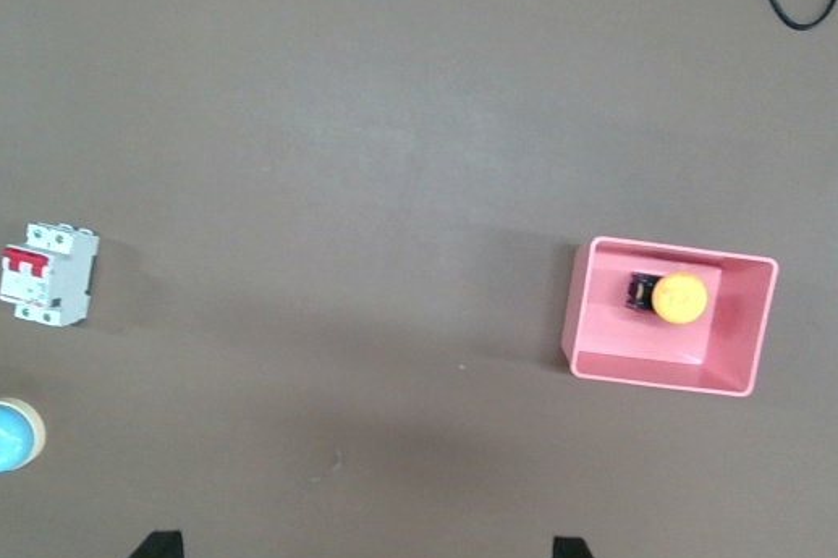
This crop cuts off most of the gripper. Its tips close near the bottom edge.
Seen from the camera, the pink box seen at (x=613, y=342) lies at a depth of 54.9 cm.
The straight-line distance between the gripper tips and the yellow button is 37.0 cm.
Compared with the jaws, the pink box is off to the right.
